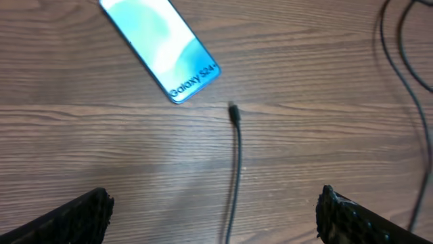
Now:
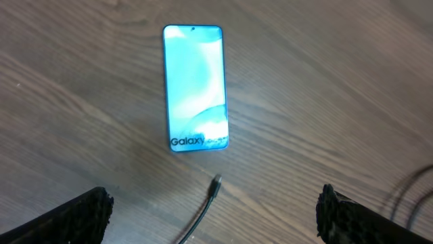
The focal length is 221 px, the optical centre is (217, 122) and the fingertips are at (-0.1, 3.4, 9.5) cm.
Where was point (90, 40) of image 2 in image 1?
[38, 49]
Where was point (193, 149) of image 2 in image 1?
[194, 90]
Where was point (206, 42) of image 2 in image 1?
out of view
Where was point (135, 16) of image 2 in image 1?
[66, 6]
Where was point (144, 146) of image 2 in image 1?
[149, 114]
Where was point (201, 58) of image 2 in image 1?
[150, 10]
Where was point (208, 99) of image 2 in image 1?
[178, 42]
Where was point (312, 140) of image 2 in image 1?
[285, 30]
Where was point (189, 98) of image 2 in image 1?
[161, 50]
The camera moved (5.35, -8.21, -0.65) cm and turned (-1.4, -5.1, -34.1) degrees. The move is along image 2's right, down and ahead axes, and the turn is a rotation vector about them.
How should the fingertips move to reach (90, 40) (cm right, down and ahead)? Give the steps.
Same point in image 1: (38, 49)
Lens distortion: small
With the camera's turn undone = (38, 49) rotated by (1.4, 5.1, 34.1) degrees = (134, -32)
Shift in y = -32 - 40 = -72 px
Pixels from centre = -32 - 122 = -154 px
Depth = (focal length * move down - pixels from centre * move ahead) / shift = (221 * (-8.21) - (-154) * (-0.65)) / (-72) = (-1814.41 - 100.1) / (-72) = -1914.51 / (-72) = 26.6 cm
Right of the camera: about -15.4 cm
Down from the camera: about -10.0 cm
From the fingertips = (right, down, depth) - fingertips = (-15.4, -10.0, 26.6) - (-0.1, 3.4, 9.5) = (-15.3, -13.4, 17.1) cm
Would the fingertips close on that exact spot? no
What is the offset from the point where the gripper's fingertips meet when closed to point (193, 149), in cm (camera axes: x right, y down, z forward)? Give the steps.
Same point in image 1: (194, 90)
Lens distortion: small
With the camera's turn undone = (194, 90) rotated by (1.4, 5.1, 34.1) degrees = (236, 83)
Shift in y = 83 - 149 = -66 px
Pixels from centre = 83 - 122 = -39 px
Depth = (focal length * move down - pixels from centre * move ahead) / shift = (221 * (-8.21) - (-39) * (-0.65)) / (-66) = (-1814.41 - 25.35) / (-66) = -1839.76 / (-66) = 27.9 cm
Right of the camera = (x - centre x) * depth / focal length = (193 - 217) * 27.9 / 221 = -3.0 cm
Down from the camera = (y - centre y) * depth / focal length = (149 - 122) * 27.9 / 221 = 3.4 cm
From the fingertips = (right, down, depth) - fingertips = (-3.0, 3.4, 27.9) - (-0.1, 3.4, 9.5) = (-2.9, 0.0, 18.4) cm
Would the fingertips close on that exact spot? no
